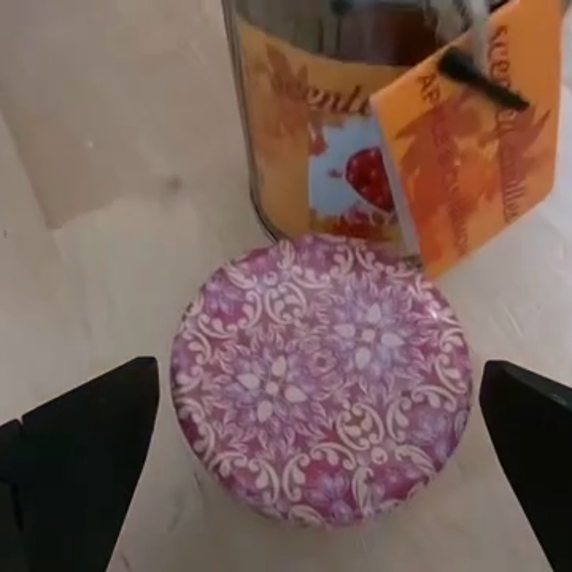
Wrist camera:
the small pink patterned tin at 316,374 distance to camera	11 centimetres
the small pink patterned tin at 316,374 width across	6 centimetres
